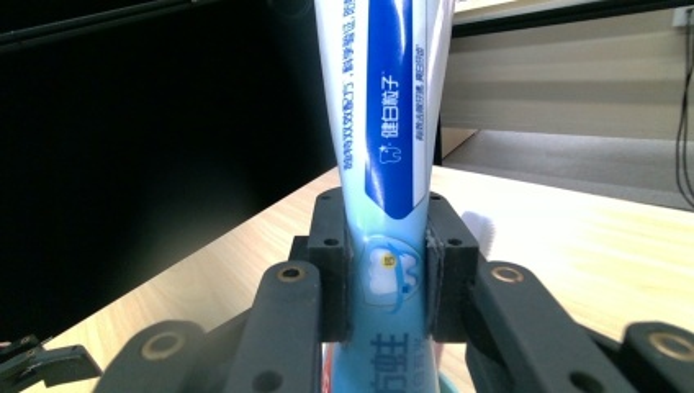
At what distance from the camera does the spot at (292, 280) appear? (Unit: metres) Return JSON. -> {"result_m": 0.068}
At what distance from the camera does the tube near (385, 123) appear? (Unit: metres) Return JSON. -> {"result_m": 0.079}
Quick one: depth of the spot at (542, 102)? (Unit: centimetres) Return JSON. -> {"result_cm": 127.5}
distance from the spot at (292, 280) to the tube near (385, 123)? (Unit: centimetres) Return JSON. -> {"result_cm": 3.9}
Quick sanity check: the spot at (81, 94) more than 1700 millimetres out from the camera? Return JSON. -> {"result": false}
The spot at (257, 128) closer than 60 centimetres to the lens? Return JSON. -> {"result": false}
